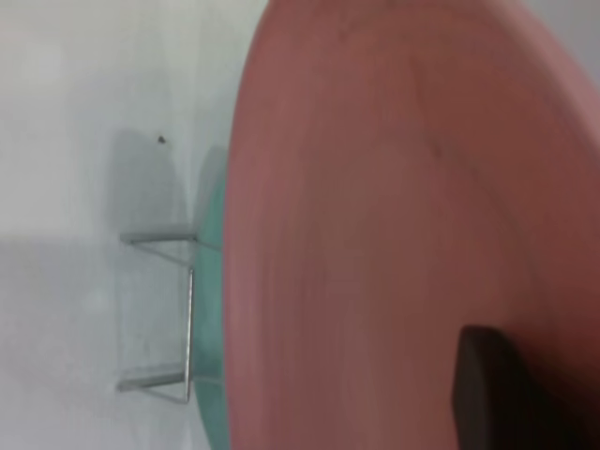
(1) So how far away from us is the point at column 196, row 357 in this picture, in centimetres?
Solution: It's about 34.6 cm away.
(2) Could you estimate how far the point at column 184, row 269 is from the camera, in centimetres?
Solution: That's 35.1 cm.
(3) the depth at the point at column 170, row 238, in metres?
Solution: Estimated at 0.348 m.
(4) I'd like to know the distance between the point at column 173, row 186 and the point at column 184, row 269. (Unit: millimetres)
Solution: That's roughly 52 mm.
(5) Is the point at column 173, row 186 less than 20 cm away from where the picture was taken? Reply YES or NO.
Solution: NO
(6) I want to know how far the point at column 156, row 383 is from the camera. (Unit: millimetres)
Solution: It's about 340 mm away.
